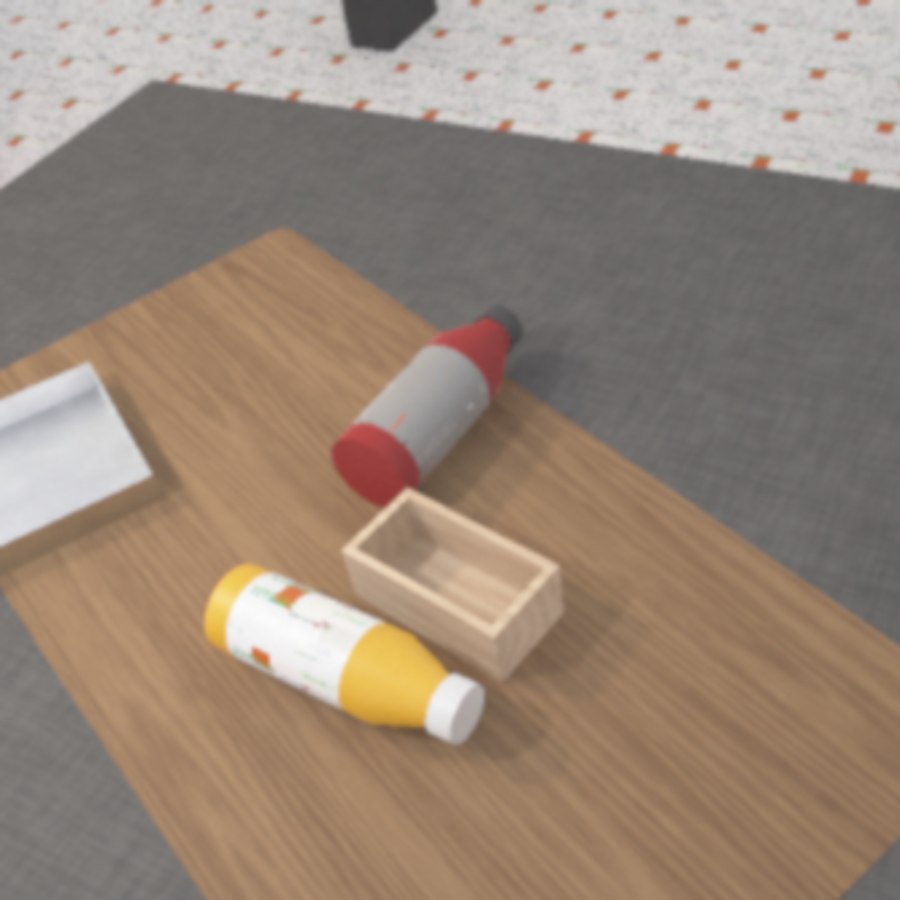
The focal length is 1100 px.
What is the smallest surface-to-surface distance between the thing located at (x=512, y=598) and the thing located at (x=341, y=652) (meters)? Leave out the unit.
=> 0.017
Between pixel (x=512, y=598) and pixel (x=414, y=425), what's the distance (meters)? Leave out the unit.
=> 0.117
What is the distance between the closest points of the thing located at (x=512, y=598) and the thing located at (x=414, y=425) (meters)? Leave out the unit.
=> 0.012
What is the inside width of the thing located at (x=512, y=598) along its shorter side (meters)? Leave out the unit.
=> 0.044
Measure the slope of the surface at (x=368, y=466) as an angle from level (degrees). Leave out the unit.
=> 89
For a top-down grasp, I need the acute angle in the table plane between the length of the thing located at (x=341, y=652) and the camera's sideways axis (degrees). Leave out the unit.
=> 33
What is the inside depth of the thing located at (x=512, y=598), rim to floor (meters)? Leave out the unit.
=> 0.033
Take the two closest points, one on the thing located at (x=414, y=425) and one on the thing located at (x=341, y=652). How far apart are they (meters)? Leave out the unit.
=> 0.085
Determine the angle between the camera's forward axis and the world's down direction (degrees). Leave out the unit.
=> 47
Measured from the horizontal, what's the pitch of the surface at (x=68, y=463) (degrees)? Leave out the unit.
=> 0
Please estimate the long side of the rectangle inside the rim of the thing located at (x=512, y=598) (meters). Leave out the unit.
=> 0.092
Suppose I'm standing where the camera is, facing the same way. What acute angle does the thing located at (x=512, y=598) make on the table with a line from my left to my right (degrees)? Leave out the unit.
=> 40
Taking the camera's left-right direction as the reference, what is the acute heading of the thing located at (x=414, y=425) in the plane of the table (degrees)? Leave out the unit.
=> 57
